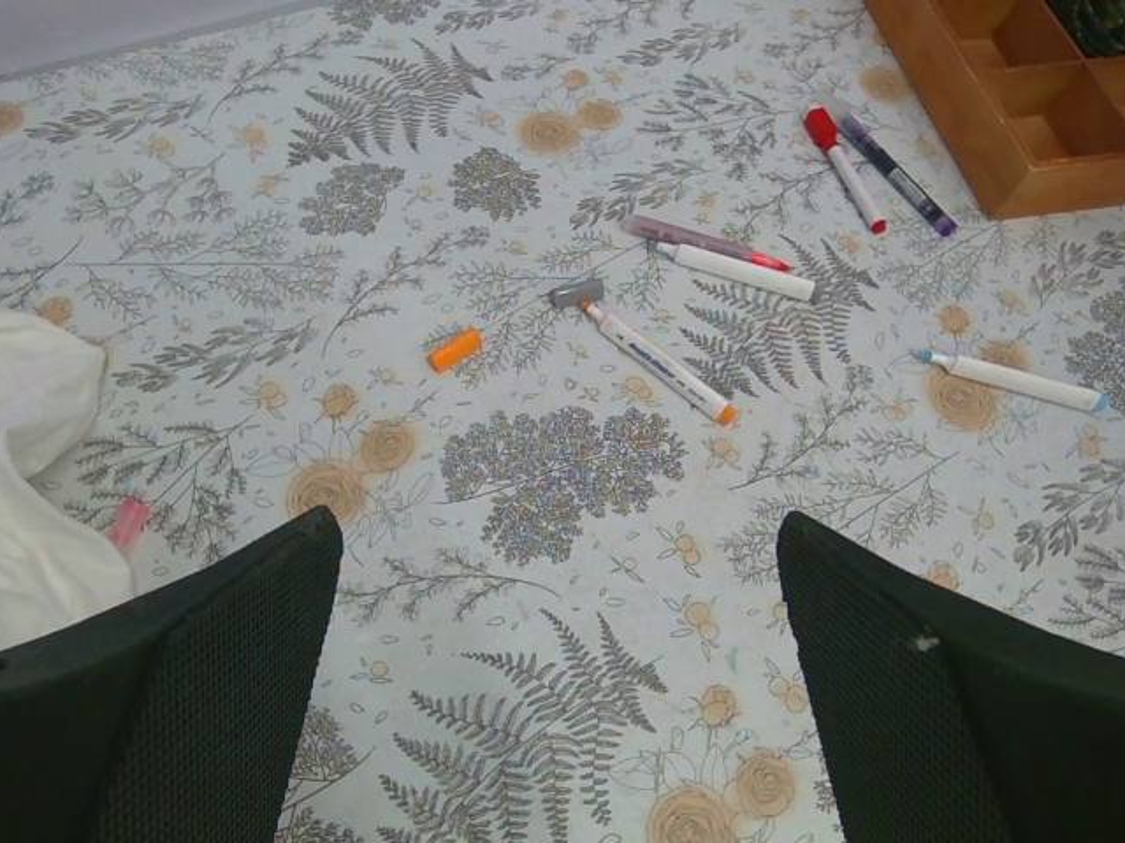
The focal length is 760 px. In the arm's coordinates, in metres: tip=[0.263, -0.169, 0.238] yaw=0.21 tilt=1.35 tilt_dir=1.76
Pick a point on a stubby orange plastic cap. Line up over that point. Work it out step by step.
Stubby orange plastic cap: pixel (463, 346)
Spot straight below the gripper: (531, 696)
Offset right in the image ~ -0.043 m
Offset up in the image ~ 0.184 m
Image right, in the arm's axes = (cos(yaw), sin(yaw)) = (cos(0.21), sin(0.21)) = (0.978, 0.208)
Image up, in the arm's axes = (-sin(yaw), cos(yaw)) = (-0.208, 0.978)
Move = offset right * image right + offset up * image up = -0.043 * (0.978, 0.208) + 0.184 * (-0.208, 0.978) = (-0.080, 0.171) m
Goal = tip + move = (0.263, -0.169) + (-0.080, 0.171) = (0.183, 0.002) m
Length of the move = sqrt((-0.080)**2 + 0.171**2) = 0.189 m
Lined up before moving (within 0.02 m)? 0.189 >= 0.02, so no
